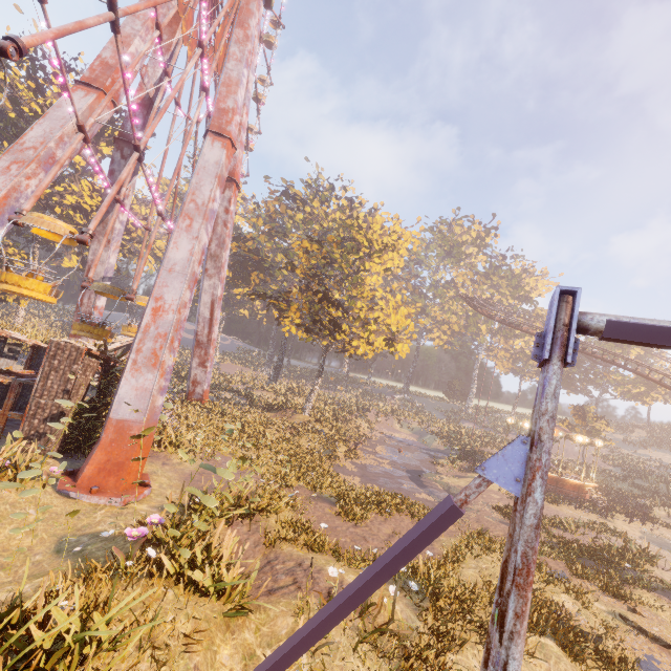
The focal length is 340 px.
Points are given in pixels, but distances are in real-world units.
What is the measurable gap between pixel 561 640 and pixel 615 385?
6200cm

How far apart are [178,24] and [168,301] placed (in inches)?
735

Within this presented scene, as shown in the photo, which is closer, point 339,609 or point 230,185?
point 339,609

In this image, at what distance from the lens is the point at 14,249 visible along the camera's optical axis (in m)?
31.2

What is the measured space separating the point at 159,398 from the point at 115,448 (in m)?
1.99

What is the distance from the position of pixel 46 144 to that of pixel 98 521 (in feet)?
49.1

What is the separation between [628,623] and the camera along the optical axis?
1020cm

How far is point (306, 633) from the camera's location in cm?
216

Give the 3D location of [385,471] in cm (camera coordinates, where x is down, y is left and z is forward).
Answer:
(931, -342, 2302)

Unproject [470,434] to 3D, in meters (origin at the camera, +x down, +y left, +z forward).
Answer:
(12.26, -16.66, 41.50)

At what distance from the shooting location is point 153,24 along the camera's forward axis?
1745cm

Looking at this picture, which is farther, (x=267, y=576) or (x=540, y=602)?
(x=540, y=602)

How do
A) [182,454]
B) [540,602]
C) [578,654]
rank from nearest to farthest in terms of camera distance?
1. [182,454]
2. [578,654]
3. [540,602]

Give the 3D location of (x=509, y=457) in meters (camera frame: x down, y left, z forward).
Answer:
(0.69, -0.98, 1.90)

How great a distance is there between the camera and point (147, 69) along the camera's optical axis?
1975 cm

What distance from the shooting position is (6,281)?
1009 centimetres

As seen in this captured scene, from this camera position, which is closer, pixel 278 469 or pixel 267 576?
pixel 267 576

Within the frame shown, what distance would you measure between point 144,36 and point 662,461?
7042 cm

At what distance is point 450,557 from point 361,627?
4.70 m

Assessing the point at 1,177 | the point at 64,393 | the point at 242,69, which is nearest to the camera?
the point at 64,393

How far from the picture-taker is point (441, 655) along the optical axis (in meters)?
6.59

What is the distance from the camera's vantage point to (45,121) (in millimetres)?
14305

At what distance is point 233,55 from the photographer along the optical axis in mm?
18031
